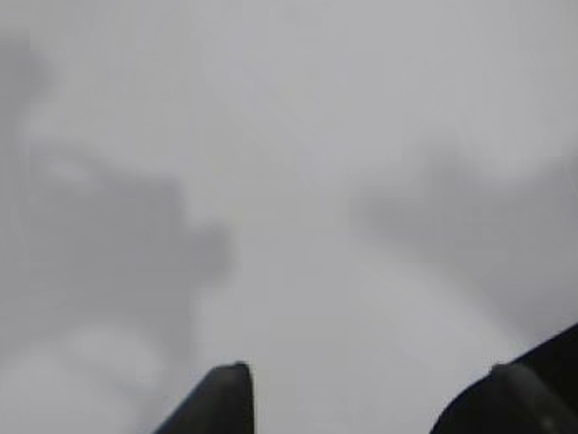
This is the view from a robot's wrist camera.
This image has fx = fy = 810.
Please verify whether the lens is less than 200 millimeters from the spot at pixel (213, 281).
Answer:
nope
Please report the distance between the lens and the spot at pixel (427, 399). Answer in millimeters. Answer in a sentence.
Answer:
That's 343 millimeters.
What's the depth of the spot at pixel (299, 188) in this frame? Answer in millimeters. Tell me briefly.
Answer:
About 346 millimeters from the camera.
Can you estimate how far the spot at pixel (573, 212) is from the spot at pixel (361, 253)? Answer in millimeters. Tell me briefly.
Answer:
93 millimeters
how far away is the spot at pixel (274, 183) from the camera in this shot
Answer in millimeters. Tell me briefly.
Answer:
Depth: 346 millimeters.
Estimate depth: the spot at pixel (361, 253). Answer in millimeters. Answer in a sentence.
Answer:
It's about 345 millimeters away.
